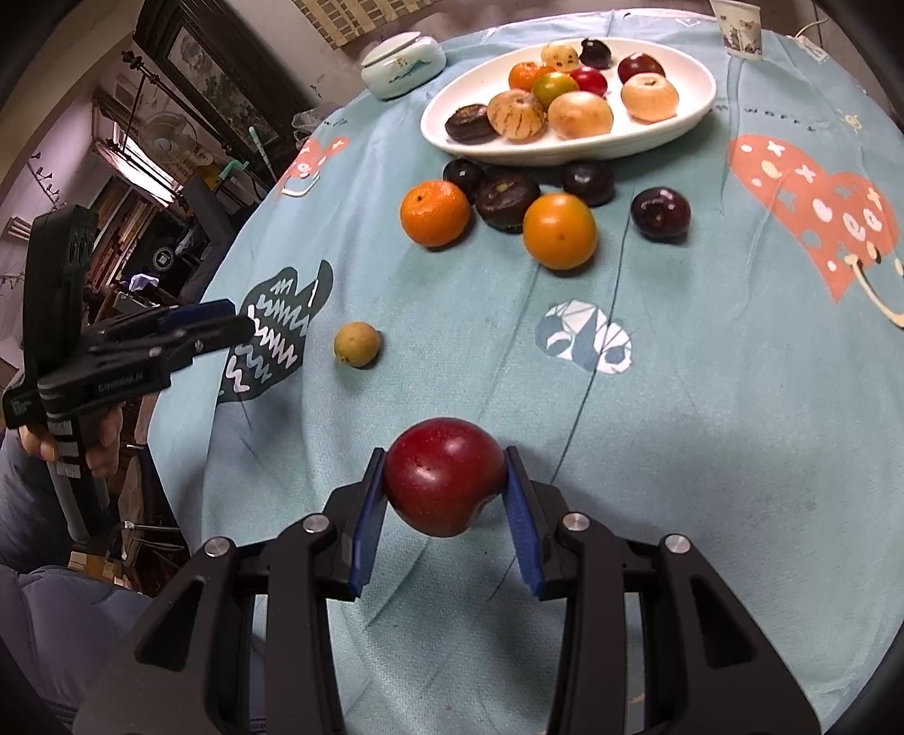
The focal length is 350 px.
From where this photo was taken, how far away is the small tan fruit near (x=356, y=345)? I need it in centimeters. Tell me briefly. Depth: 18.9 cm.
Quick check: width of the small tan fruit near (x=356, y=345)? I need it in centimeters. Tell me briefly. That'd be about 2.7 cm.
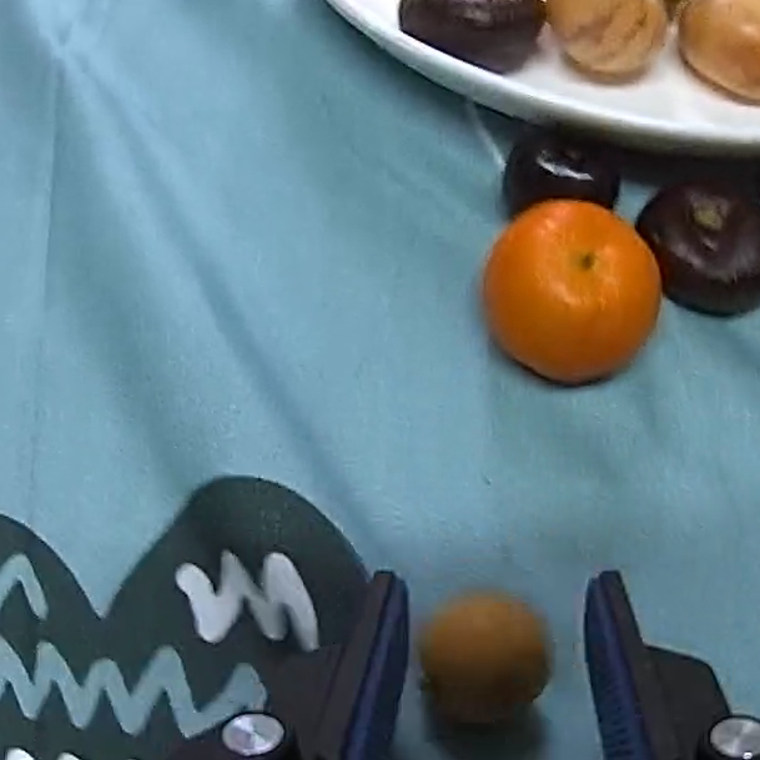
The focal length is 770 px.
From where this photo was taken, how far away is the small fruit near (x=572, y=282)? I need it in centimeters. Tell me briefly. Depth: 17.6 cm.
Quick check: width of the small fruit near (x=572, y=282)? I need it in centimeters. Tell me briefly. That'd be about 4.4 cm.
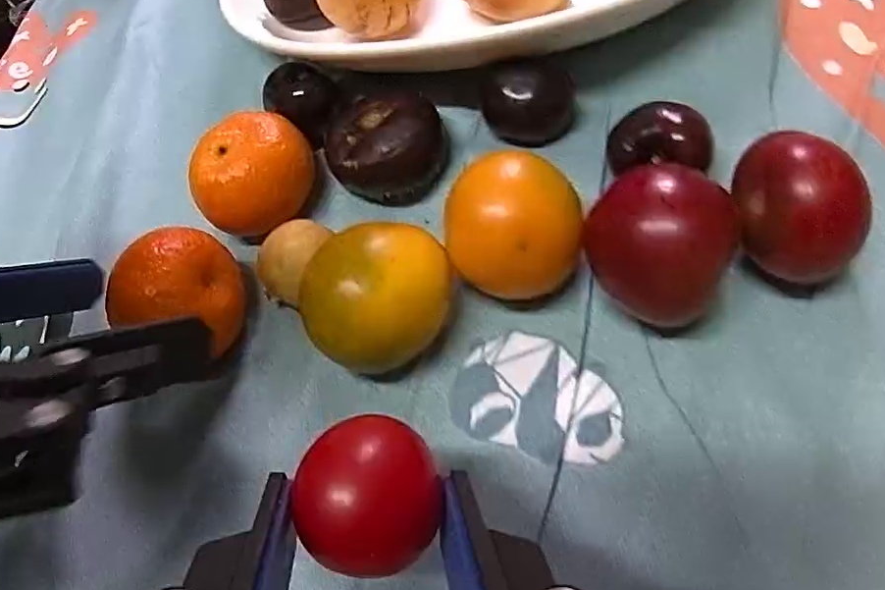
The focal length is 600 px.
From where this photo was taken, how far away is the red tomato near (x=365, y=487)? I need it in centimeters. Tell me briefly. Depth: 10.8 cm.
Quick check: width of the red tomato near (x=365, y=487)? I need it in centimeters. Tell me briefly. That'd be about 2.9 cm.
